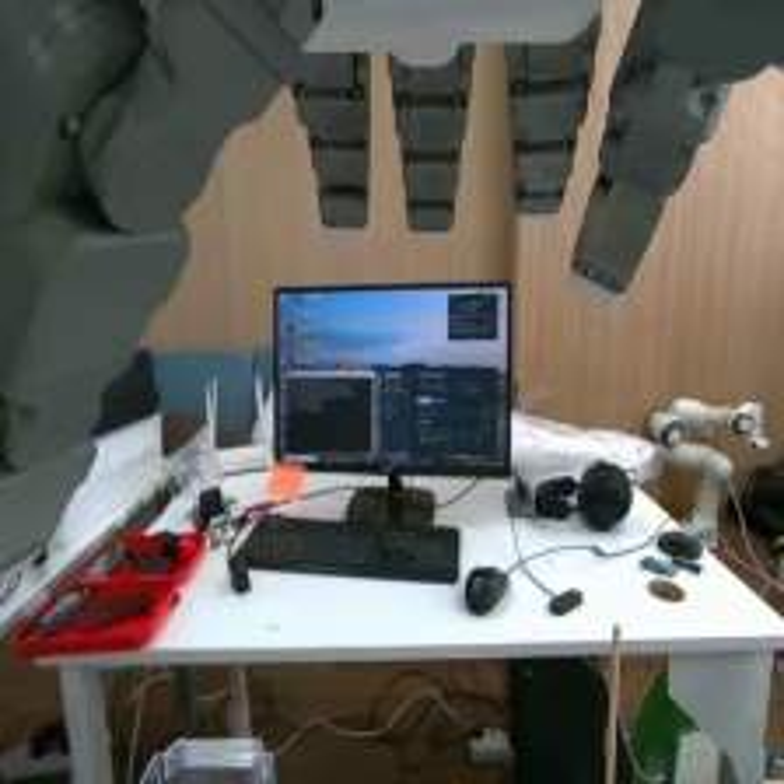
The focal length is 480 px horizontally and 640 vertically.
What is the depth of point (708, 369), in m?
2.687
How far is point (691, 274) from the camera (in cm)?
261.8
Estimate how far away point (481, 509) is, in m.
1.138
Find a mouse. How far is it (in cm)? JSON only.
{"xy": [484, 586], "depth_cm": 80.5}
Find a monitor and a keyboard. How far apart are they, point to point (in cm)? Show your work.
Monitor: at (397, 383), depth ~ 108.2 cm
Keyboard: at (306, 544), depth ~ 97.5 cm
Offset across the image ~ 30.9 cm
Depth offset = 108.2 - 97.5 = 10.7 cm
Total distance = sqrt(offset across the image**2 + depth offset**2) = sqrt(30.9**2 + 10.7**2) = 32.7 cm
